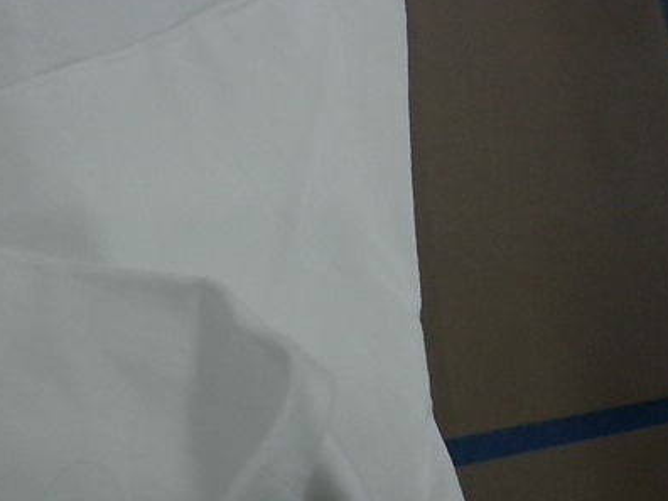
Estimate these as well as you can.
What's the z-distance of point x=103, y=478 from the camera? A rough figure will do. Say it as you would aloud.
two hundred fifteen millimetres
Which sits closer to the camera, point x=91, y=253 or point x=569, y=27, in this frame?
point x=91, y=253
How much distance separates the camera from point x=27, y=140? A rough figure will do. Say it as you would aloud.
two hundred thirty-six millimetres
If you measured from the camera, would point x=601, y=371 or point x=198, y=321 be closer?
point x=198, y=321
